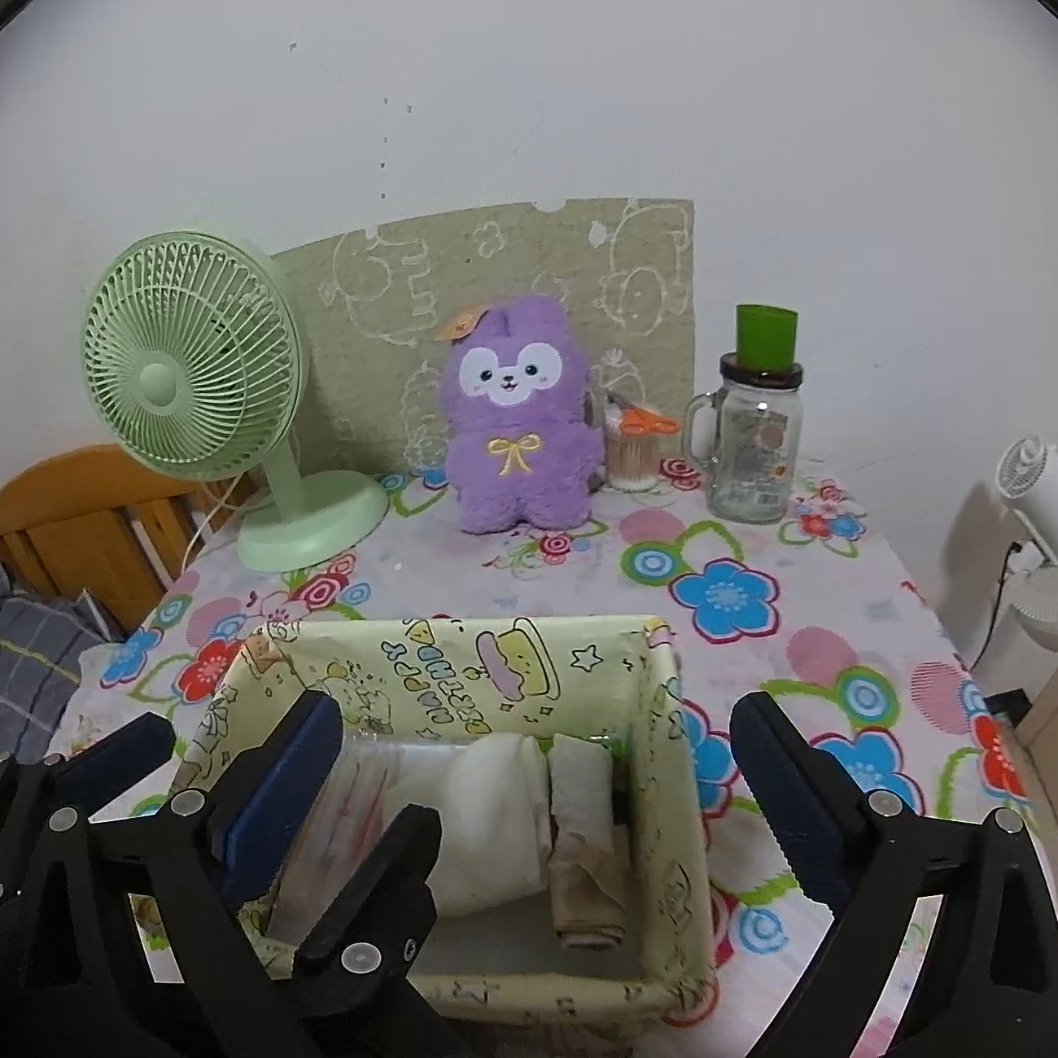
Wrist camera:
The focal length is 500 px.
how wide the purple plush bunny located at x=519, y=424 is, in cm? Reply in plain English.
The purple plush bunny located at x=519, y=424 has a width of 13.3 cm.
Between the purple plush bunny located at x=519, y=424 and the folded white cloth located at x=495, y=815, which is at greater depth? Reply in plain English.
Checking the purple plush bunny located at x=519, y=424 against the folded white cloth located at x=495, y=815, the farther from the camera turns out to be the purple plush bunny.
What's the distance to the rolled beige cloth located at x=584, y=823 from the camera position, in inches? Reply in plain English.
Relative to the camera, the rolled beige cloth located at x=584, y=823 sits at a depth of 6.7 in.
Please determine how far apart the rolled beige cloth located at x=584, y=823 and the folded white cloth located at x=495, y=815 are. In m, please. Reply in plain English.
The Euclidean distance from the rolled beige cloth located at x=584, y=823 to the folded white cloth located at x=495, y=815 measures 0.034 m.
